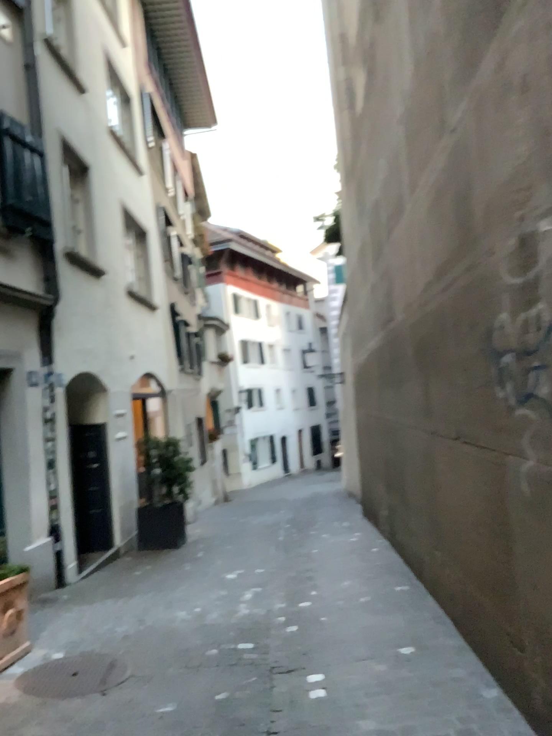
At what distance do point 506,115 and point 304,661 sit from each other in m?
3.17

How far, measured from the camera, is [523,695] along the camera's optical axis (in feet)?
8.93

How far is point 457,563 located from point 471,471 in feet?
2.65

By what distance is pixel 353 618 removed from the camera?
4.47 metres

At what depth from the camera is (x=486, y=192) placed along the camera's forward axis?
2.72 metres

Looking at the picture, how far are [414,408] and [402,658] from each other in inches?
76.1

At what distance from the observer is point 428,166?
3.92m

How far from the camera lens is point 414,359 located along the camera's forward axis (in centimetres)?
480

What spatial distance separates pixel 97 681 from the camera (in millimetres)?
3688

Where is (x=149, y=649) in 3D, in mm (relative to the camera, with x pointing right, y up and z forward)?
(-850, -1966, 4188)

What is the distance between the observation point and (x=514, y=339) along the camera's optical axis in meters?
2.48

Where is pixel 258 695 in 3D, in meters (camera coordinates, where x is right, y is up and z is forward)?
(-0.09, -1.80, 3.31)

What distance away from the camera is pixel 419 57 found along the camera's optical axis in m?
3.95

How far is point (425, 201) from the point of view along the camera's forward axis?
4062 mm

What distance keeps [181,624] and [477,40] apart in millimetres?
4277

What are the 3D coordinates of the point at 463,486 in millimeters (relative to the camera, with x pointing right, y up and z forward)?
(1082, -724, 3549)
